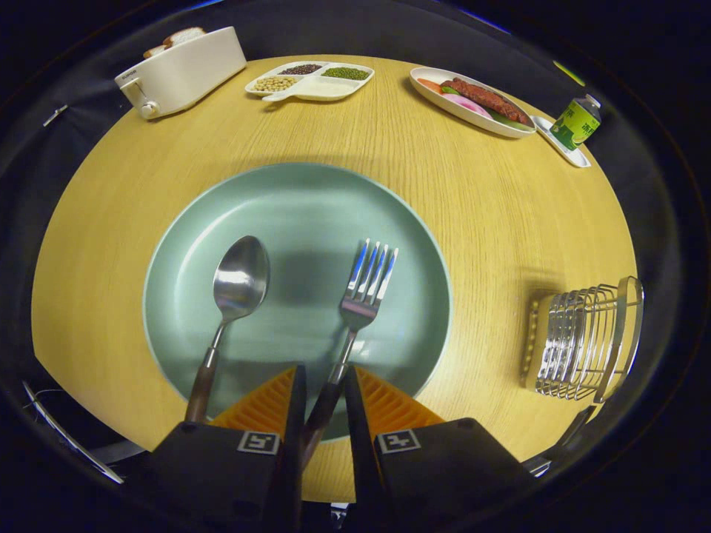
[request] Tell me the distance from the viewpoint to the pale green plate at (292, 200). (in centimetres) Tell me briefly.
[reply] The distance between the lens and the pale green plate at (292, 200) is 16.8 centimeters.
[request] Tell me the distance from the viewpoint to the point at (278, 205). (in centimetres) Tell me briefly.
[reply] The distance between the lens and the point at (278, 205) is 16.6 centimeters.
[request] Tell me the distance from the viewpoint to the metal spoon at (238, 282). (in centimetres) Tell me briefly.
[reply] The distance between the lens and the metal spoon at (238, 282) is 14.4 centimeters.
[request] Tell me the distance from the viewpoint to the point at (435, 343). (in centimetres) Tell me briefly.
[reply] The distance between the lens and the point at (435, 343) is 13.5 centimeters.
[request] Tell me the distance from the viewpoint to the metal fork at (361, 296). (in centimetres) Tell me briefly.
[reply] The distance between the lens and the metal fork at (361, 296) is 15.3 centimeters.
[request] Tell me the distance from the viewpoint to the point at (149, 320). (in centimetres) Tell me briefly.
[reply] The distance between the lens and the point at (149, 320) is 11.7 centimeters.
